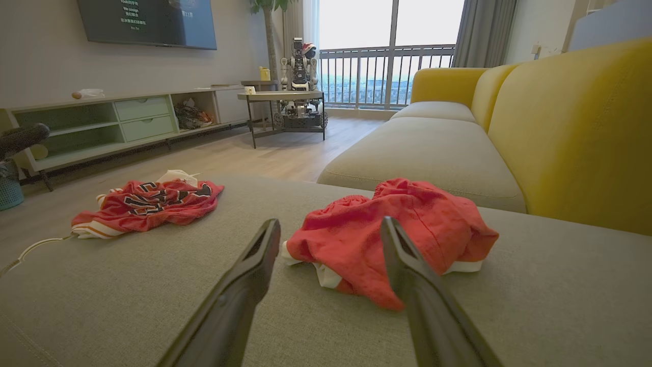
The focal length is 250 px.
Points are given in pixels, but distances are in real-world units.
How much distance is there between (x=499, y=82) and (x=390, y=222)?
1.793m

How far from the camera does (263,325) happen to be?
245 mm

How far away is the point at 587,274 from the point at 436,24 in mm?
3991

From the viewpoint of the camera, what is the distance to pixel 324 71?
406.7cm

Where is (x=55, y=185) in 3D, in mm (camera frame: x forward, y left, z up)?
(1632, 1841, 131)

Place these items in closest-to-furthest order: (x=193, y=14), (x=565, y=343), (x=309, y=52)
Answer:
(x=565, y=343)
(x=193, y=14)
(x=309, y=52)

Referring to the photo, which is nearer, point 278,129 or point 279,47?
point 278,129

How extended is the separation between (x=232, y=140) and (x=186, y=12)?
4.101ft

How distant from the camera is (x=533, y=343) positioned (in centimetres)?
21.3

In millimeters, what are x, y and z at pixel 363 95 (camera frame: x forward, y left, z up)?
(3974, -584, 1722)

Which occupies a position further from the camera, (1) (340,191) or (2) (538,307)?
(1) (340,191)

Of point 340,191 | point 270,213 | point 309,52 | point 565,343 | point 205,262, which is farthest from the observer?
point 309,52

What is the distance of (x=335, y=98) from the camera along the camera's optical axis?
4183mm

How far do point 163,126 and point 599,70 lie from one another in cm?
254.0

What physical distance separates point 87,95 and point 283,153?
1.443 meters

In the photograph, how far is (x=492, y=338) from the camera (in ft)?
0.720

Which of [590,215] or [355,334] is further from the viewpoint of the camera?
[590,215]

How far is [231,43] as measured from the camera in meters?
2.943

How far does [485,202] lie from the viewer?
61.2 centimetres

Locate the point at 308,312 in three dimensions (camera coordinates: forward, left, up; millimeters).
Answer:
(253, 18, -109)

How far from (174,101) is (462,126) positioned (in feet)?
8.250

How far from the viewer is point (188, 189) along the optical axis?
16.70 inches

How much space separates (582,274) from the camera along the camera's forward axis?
0.928 feet
